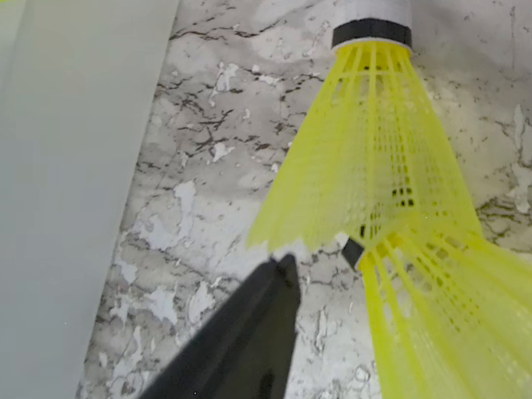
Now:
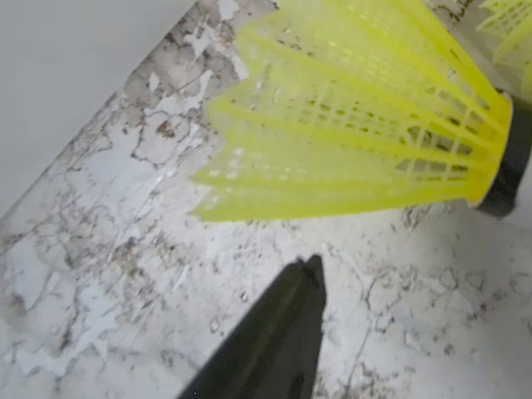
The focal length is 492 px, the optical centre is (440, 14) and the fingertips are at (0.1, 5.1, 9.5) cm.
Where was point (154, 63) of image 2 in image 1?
[97, 345]
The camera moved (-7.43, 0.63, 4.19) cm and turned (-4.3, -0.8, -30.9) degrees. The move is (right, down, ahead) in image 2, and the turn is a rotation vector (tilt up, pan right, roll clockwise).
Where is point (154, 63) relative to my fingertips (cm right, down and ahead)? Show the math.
In image 1: (97, 345)
Lens distortion: small, but non-square pixels can throw off triangulation
Estimated depth ≈ 14.1 cm
Right of the camera = (x − centre x) × depth / focal length = (154 − 440) × 14.1 / 492 = -8.2 cm
Down from the camera = (y − centre y) × depth / focal length = (63 − 14) × 14.1 / 492 = 1.4 cm
From the fingertips = (right, down, depth) − fingertips = (-8.2, 1.4, 14.1) − (0.1, 5.1, 9.5) = (-8.3, -3.7, 4.6) cm
Would the fingertips close on that exact spot? no
